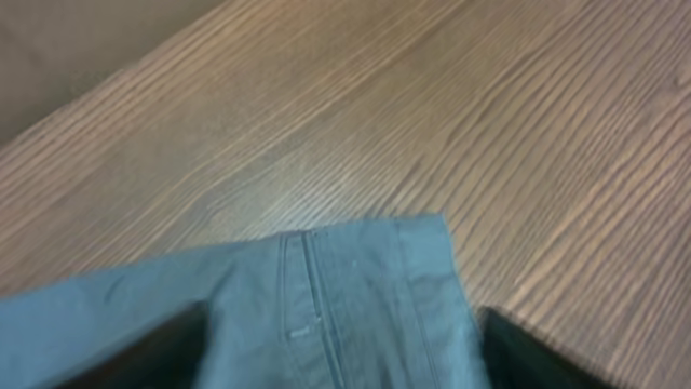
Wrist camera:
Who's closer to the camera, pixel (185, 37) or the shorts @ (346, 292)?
shorts @ (346, 292)
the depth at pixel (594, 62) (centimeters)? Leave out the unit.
33.9
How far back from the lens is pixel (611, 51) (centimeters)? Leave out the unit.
34.5
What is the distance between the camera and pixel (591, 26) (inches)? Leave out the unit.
14.0
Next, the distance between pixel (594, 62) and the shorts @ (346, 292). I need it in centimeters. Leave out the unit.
32.6
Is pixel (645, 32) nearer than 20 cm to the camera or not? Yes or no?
No
